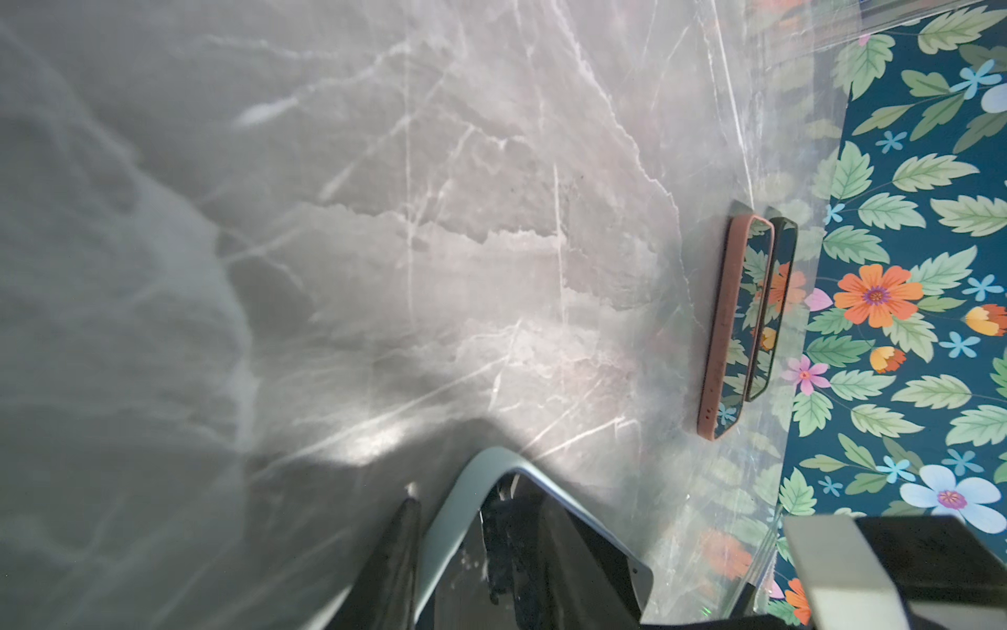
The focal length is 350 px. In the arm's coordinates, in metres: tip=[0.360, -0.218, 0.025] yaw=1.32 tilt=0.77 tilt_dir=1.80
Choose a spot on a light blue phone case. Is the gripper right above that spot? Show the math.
Light blue phone case: pixel (462, 523)
Where the gripper would land: (464, 509)
Offset right in the image ~ -0.001 m
Offset up in the image ~ -0.003 m
Image right, in the arm's axes = (cos(yaw), sin(yaw)) = (cos(1.32), sin(1.32)) = (0.248, 0.969)
Image up, in the arm's axes = (-sin(yaw), cos(yaw)) = (-0.969, 0.248)
Move = offset right * image right + offset up * image up = -0.001 * (0.248, 0.969) + (-0.003) * (-0.969, 0.248) = (0.003, -0.002) m
Goal = tip + move = (0.360, -0.218) + (0.003, -0.002) = (0.363, -0.220) m
Distance to move = sqrt(0.003**2 + (-0.002)**2) = 0.004 m
Lined up (within 0.02 m)? 0.004 < 0.02, so yes
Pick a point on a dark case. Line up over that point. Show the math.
Dark case: pixel (774, 311)
Where the gripper would land: (464, 509)
Offset right in the image ~ 0.343 m
Offset up in the image ~ 0.028 m
Image right, in the arm's axes = (cos(yaw), sin(yaw)) = (cos(1.32), sin(1.32)) = (0.248, 0.969)
Image up, in the arm's axes = (-sin(yaw), cos(yaw)) = (-0.969, 0.248)
Move = offset right * image right + offset up * image up = 0.343 * (0.248, 0.969) + 0.028 * (-0.969, 0.248) = (0.058, 0.339) m
Goal = tip + move = (0.360, -0.218) + (0.058, 0.339) = (0.418, 0.121) m
Distance to move = sqrt(0.058**2 + 0.339**2) = 0.344 m
Lined up already (within 0.02 m)? 0.344 >= 0.02, so no
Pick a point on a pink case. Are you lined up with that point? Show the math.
Pink case: pixel (719, 327)
Where the gripper would land: (464, 509)
Offset right in the image ~ 0.221 m
Offset up in the image ~ 0.025 m
Image right, in the arm's axes = (cos(yaw), sin(yaw)) = (cos(1.32), sin(1.32)) = (0.248, 0.969)
Image up, in the arm's axes = (-sin(yaw), cos(yaw)) = (-0.969, 0.248)
Move = offset right * image right + offset up * image up = 0.221 * (0.248, 0.969) + 0.025 * (-0.969, 0.248) = (0.031, 0.220) m
Goal = tip + move = (0.360, -0.218) + (0.031, 0.220) = (0.391, 0.002) m
Distance to move = sqrt(0.031**2 + 0.220**2) = 0.222 m
Lined up (within 0.02 m)? 0.222 >= 0.02, so no
